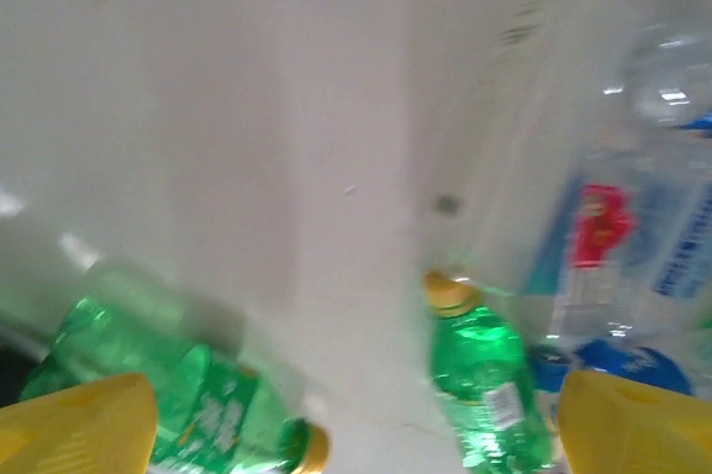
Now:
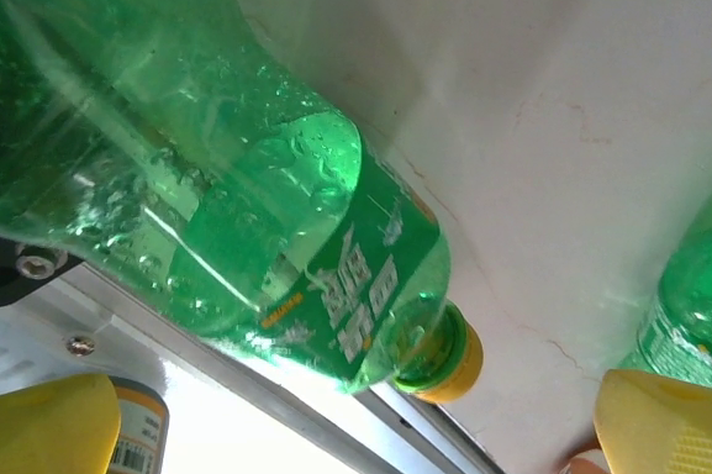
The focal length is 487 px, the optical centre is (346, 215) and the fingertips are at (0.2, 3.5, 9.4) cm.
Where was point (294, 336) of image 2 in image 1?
[192, 447]
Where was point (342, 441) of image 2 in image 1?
out of view
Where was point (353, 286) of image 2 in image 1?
[214, 416]
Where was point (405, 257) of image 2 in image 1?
[241, 396]
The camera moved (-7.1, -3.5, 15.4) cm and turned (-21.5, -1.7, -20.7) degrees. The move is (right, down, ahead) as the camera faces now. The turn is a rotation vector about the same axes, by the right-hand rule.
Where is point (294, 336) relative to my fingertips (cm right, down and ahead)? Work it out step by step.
In image 1: (192, 447)
Lens distortion: small
Corrected for the turn = (192, 447) rotated by (21.5, 1.7, 20.7) degrees = (184, 192)
Parallax in y = 192 - 336 = -144 px
Pixels from centre = 192 - 215 = -23 px
Depth = (focal length · move down - pixels from centre · move ahead) / parallax = (487 · (-3.5) - (-23) · 15.4) / (-144) = (-1704.5 - (-354.2)) / (-144) = -1350.3 / (-144) = 9.4 cm
Right of the camera = (x - centre x) · depth / focal length = (294 - 346) · 9.4 / 487 = -1.0 cm
Down from the camera = (y - centre y) · depth / focal length = (336 - 215) · 9.4 / 487 = 2.3 cm
From the fingertips = (right, down, depth) - fingertips = (-1.0, 2.3, 9.4) - (0.2, 3.5, 9.4) = (-1.2, -1.2, 0.0) cm
Between the fingers? maybe
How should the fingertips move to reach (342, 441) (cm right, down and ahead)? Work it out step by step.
In image 1: out of view, so can't triangulate
Depth by eye ≈ 25.8 cm
Right of the camera = (x - centre x) · depth / focal length = (342 - 346) · 25.8 / 487 = -0.2 cm
Down from the camera = (y - centre y) · depth / focal length = (441 - 215) · 25.8 / 487 = 12.0 cm
From the fingertips = (right, down, depth) - fingertips = (-0.2, 12.0, 25.8) - (0.2, 3.5, 9.4) = (-0.4, 8.5, 16.4) cm
Between the fingers? no
